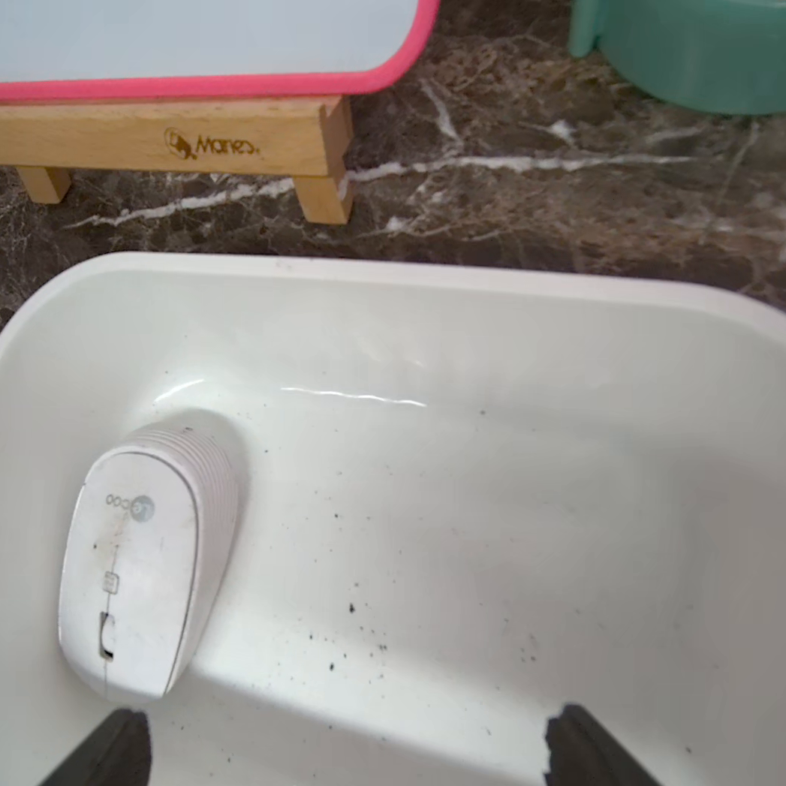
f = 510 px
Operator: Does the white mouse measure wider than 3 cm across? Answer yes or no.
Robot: Yes.
